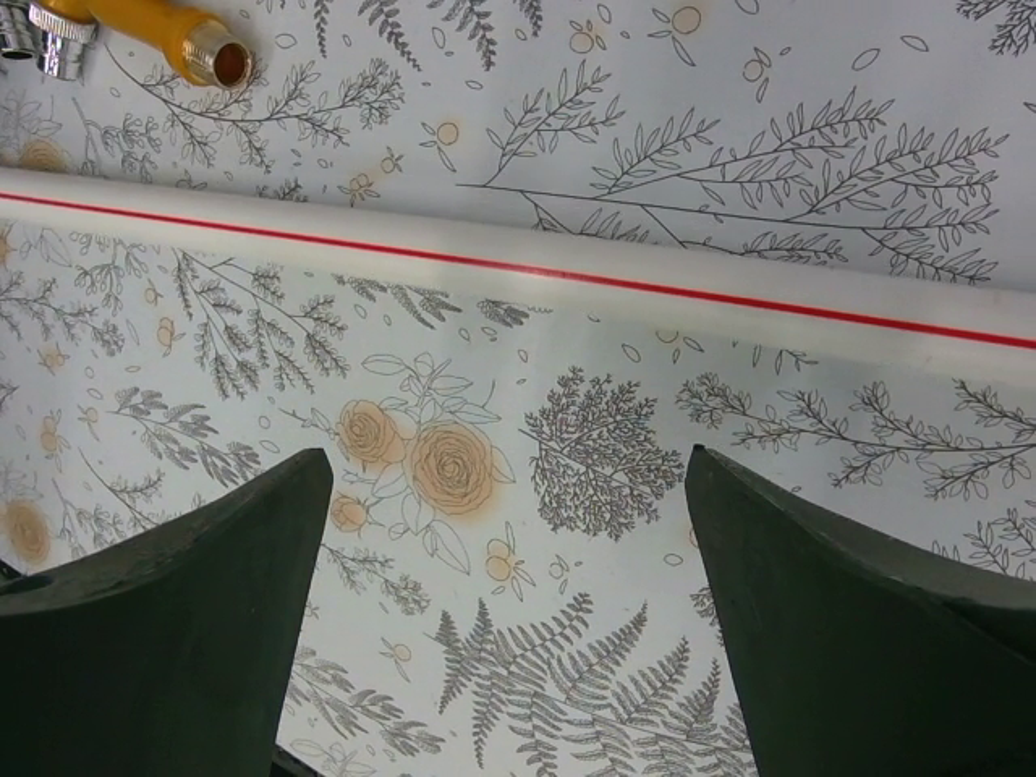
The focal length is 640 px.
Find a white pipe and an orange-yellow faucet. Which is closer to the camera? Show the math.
White pipe: at (659, 287), depth: about 20.3 cm
Orange-yellow faucet: at (196, 41), depth: about 23.8 cm
Depths: 20.3 < 23.8
Answer: white pipe
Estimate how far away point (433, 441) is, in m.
0.25
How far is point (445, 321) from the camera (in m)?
0.24
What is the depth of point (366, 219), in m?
0.24
